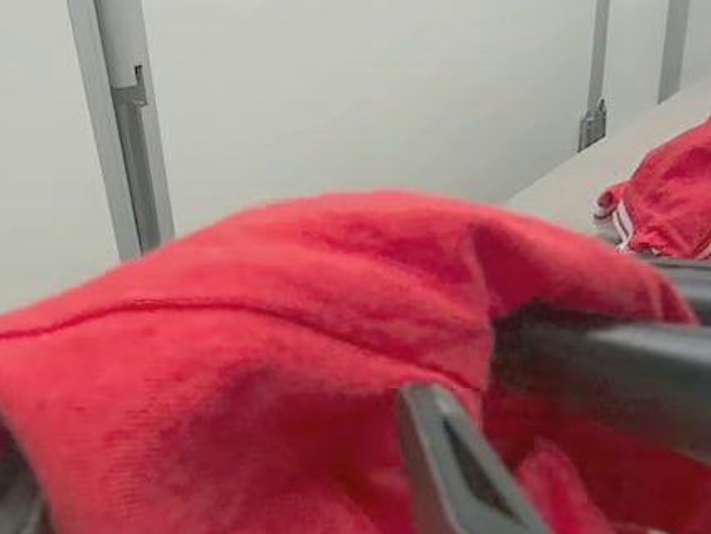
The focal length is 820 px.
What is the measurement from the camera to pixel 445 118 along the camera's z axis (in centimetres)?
114.7

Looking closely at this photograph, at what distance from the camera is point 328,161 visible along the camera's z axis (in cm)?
94.6

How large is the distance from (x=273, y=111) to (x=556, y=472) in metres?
0.75

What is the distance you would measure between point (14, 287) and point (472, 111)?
30.38 inches

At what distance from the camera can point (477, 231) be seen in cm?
12.1

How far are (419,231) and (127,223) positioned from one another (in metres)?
0.62

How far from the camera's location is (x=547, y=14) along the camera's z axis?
4.448 ft

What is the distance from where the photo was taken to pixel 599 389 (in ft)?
0.44

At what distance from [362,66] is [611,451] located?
85.5 centimetres

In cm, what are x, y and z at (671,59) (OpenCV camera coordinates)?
(55.1, -36.1, 154.9)

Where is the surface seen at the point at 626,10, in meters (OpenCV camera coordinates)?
(0.473, -0.448, 1.555)

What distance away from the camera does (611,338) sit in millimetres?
133

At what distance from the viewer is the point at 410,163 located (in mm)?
1094

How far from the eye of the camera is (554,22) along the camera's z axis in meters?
1.38

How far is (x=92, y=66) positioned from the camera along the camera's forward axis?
2.117 feet

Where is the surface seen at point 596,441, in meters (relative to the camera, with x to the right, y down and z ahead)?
(0.042, 0.031, 0.148)
